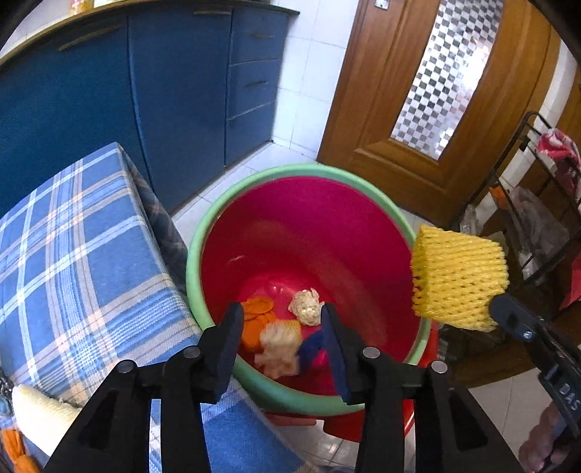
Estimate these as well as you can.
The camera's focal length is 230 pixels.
<question>Could you work out the distance between the crumpled paper wad at (308,305) and the blurred pale scrap at (280,346)? [centimetres] A rough figure will do. Just the number.</question>
<answer>10</answer>
<question>Where along the depth axis is the wooden door at (420,103), counting from the camera? [centimetres] A rough figure will do. Just the number.</question>
<answer>72</answer>
<question>Find the distance between the blurred pale scrap at (280,346) and the camera. [centimetres] A rough figure will do. Just the number.</question>
<answer>32</answer>
<question>Can you tell how far the crumpled paper wad at (308,305) is from the camera? [centimetres] A rough figure will do. Just the number.</question>
<answer>39</answer>
<question>Measure the wooden door at (420,103) to the spot at pixel (250,52), straight line. [centimetres] A rough figure will do. Just the number.</question>
<answer>70</answer>
<question>how far the spot at pixel (374,296) from the spot at pixel (384,69)
[centimetres] A rough figure will do. Just the number.</question>
<answer>85</answer>
<question>If I drew a straight line from the spot at pixel (156,222) to the spot at pixel (182,125), how long would it be? [centimetres] A rough figure will do. Just the number.</question>
<answer>45</answer>
<question>Quick one: depth of the spot at pixel (374,296)? [centimetres] A rough figure will do. Just the number.</question>
<answer>31</answer>
